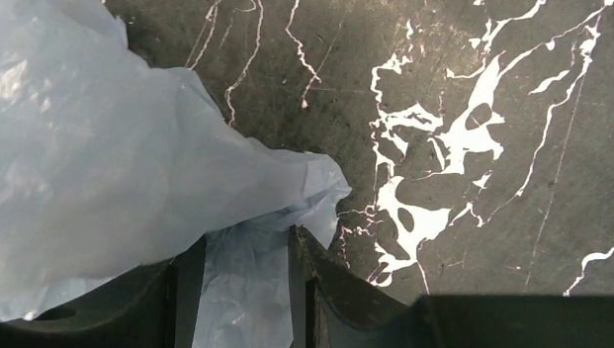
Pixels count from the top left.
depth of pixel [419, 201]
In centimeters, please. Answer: 15.9
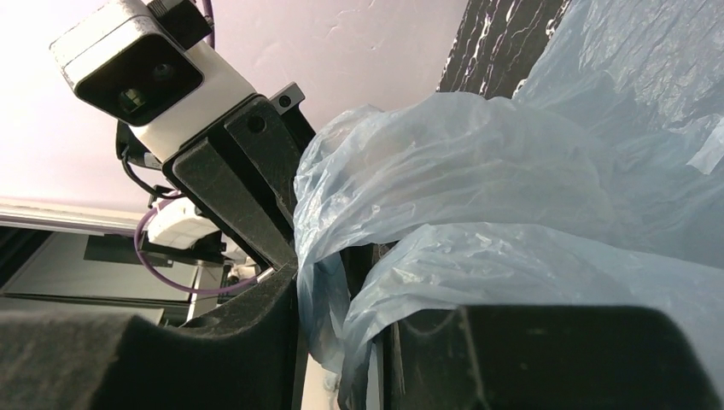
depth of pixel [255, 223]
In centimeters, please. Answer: 17.2
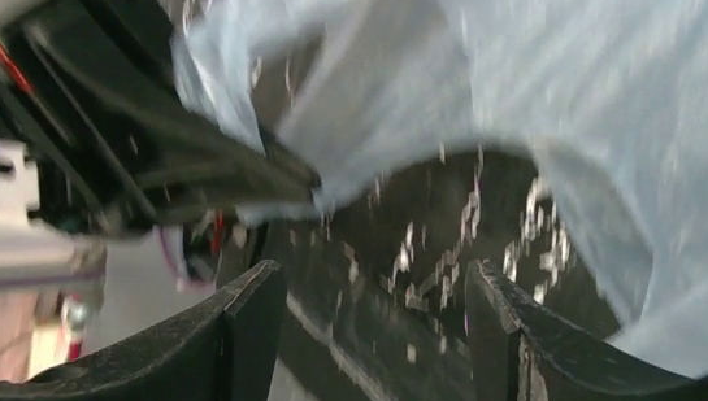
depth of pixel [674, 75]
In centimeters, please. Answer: 23.3
